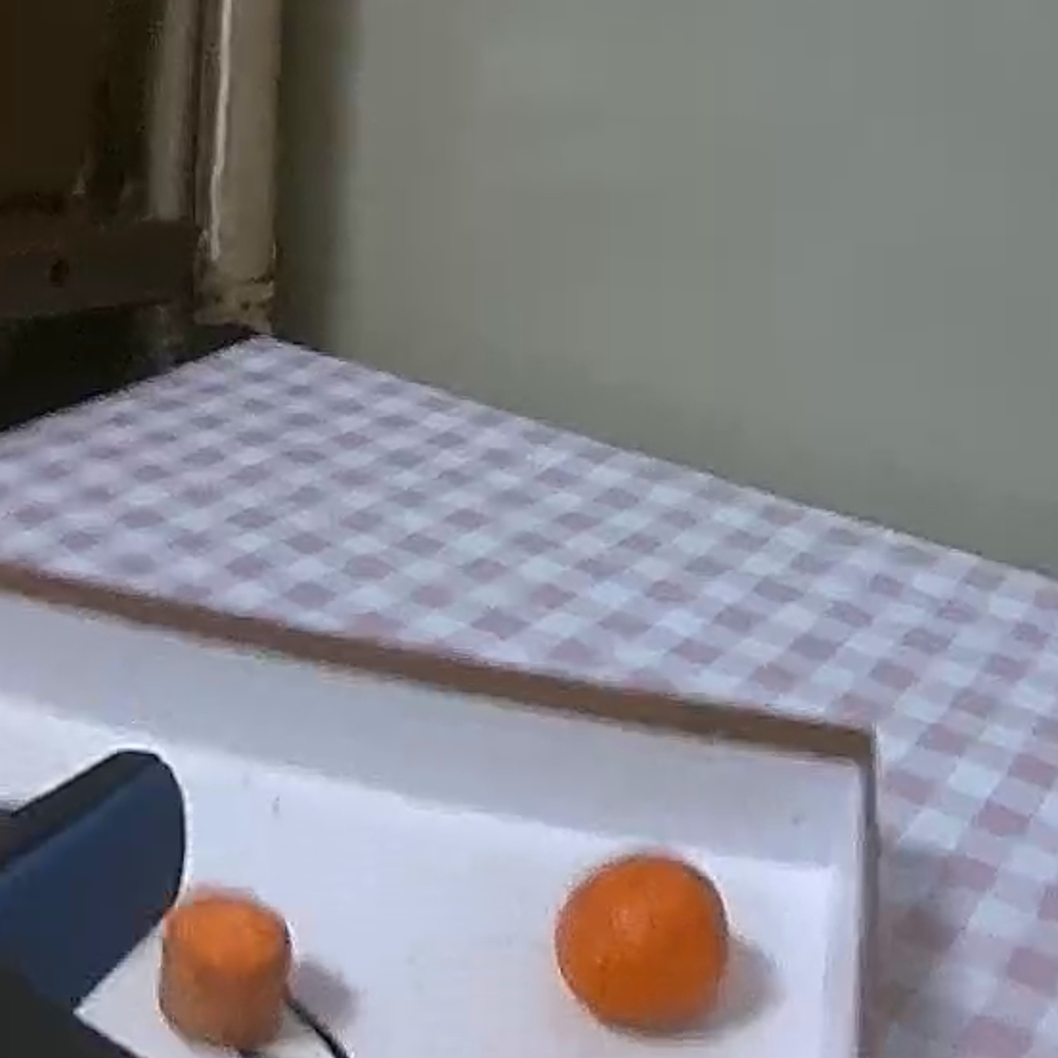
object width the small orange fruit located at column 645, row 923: 37 mm
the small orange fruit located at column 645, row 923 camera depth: 286 mm
